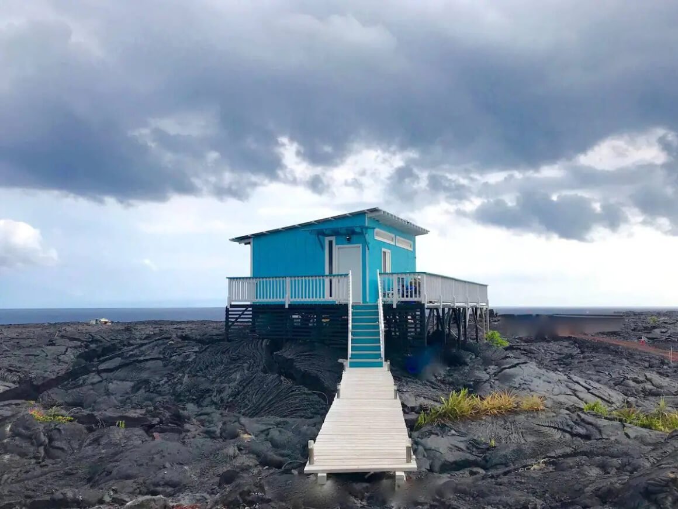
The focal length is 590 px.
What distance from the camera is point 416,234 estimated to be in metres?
26.9

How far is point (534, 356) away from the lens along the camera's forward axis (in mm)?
25562

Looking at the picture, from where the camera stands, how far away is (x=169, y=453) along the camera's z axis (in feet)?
44.7

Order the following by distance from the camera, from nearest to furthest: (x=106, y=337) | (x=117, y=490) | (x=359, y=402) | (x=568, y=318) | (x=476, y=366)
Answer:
(x=117, y=490), (x=359, y=402), (x=476, y=366), (x=106, y=337), (x=568, y=318)

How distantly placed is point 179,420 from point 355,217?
9466 millimetres

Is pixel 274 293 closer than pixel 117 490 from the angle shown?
No

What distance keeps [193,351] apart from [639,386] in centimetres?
1600

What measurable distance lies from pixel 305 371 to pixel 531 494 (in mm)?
9530

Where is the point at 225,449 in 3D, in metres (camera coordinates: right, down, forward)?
(-2.68, 4.57, 13.84)

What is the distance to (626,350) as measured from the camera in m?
28.4

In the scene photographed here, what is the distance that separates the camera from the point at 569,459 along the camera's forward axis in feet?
39.1

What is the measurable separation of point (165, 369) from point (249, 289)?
4.23 m

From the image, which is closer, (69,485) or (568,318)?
(69,485)

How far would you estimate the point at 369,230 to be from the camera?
22047 mm

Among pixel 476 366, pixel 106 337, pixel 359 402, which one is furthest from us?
pixel 106 337

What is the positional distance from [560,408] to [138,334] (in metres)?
21.6

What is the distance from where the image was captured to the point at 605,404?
55.3ft

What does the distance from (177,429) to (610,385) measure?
45.6ft

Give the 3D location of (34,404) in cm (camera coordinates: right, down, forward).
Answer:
(-988, 487, 1909)

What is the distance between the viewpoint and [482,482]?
11.2m

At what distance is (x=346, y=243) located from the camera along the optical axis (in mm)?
22266

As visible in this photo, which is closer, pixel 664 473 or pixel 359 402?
pixel 664 473

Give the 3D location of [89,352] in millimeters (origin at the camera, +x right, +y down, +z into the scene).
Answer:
(-10834, 4255, 25562)
